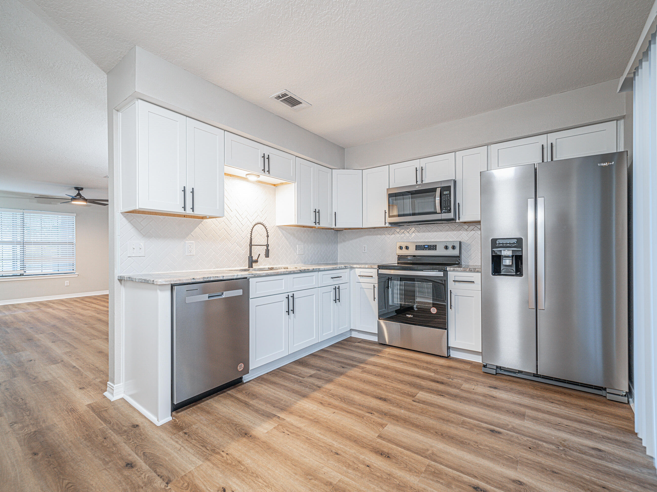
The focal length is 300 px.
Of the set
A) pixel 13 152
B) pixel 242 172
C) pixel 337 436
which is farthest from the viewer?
pixel 13 152

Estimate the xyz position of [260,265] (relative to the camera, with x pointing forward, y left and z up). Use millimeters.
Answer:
(3515, 798, -224)

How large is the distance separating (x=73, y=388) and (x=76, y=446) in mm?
1033

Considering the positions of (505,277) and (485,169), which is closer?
(505,277)

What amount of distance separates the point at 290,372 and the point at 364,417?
39.4 inches

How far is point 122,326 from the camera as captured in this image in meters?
2.32

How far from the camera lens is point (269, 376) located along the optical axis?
2737mm

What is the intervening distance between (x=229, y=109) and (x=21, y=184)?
6417 millimetres

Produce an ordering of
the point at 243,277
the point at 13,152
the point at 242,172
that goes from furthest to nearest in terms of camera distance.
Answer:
1. the point at 13,152
2. the point at 242,172
3. the point at 243,277

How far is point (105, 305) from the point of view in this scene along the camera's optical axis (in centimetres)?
654

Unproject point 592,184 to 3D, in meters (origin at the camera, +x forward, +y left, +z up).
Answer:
(2.36, -2.03, 0.47)

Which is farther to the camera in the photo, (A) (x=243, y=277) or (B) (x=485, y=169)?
(B) (x=485, y=169)

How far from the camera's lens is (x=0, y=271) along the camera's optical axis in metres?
6.68

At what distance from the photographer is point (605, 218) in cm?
232

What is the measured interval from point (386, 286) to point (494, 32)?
8.18ft

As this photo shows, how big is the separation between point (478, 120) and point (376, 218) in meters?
1.56

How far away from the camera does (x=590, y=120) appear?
8.92 feet

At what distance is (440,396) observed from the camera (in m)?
2.34

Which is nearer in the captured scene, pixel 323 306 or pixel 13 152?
pixel 323 306

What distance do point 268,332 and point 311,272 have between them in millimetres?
798

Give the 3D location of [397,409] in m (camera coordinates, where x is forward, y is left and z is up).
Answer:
(2.16, -0.49, -1.16)

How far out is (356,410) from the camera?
2.14 meters

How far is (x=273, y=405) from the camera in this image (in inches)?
87.5
